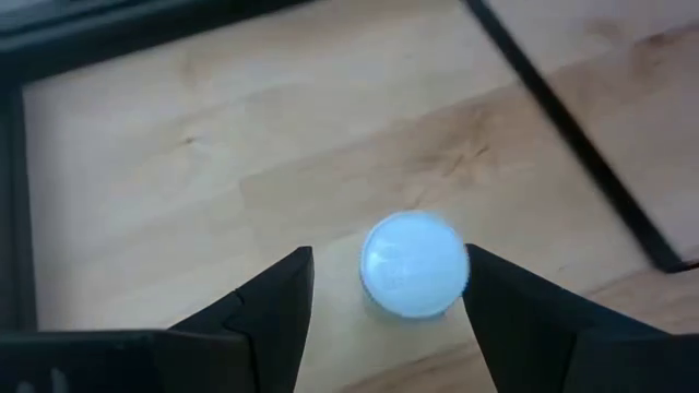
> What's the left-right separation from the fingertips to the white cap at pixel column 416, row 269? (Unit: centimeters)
right: 0.5 cm
